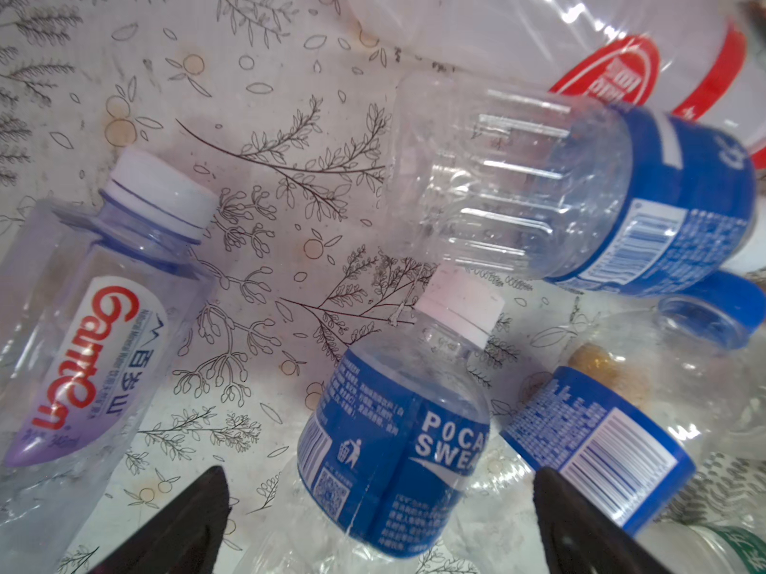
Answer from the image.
Prompt: If this photo were mirrored left-to-right, would the purple-tinted bottle located at [60, 348] then appear to the right of the blue-labelled bottle located at [394, 447]?
Response: Yes.

Prompt: Seen from in front of a backlit sign showing this photo, does the purple-tinted bottle located at [60, 348] appear to the right or left of the blue-labelled bottle located at [394, 447]?
Response: Left.

Prompt: Scanning the photo from top to bottom, do you reach the blue-labelled bottle located at [394, 447] after the purple-tinted bottle located at [60, 348]?
Response: Yes.

